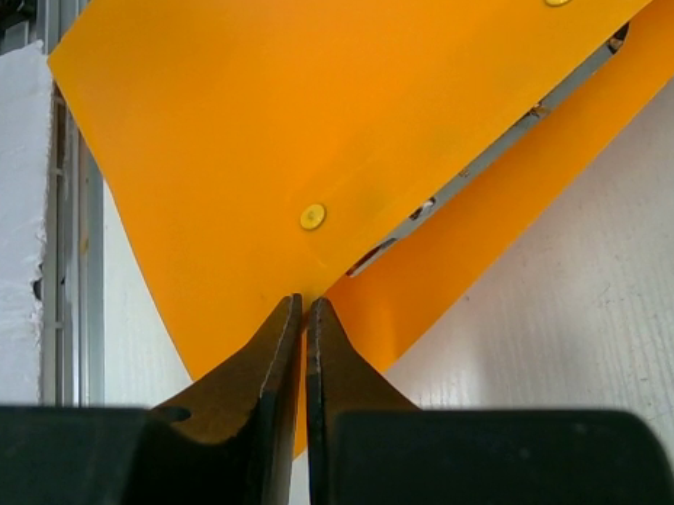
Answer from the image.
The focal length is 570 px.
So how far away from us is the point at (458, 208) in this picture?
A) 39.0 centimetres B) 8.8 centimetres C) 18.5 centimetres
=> C) 18.5 centimetres
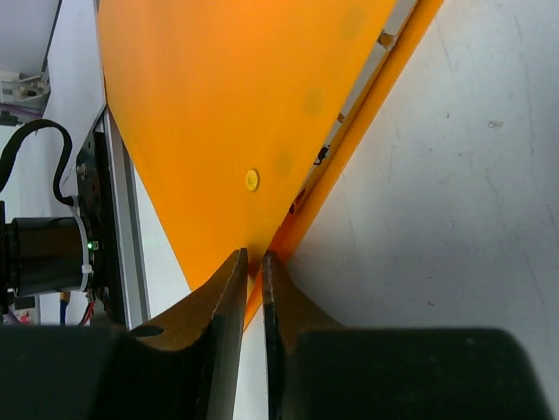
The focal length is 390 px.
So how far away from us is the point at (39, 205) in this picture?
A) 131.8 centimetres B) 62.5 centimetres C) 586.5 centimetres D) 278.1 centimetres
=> B) 62.5 centimetres
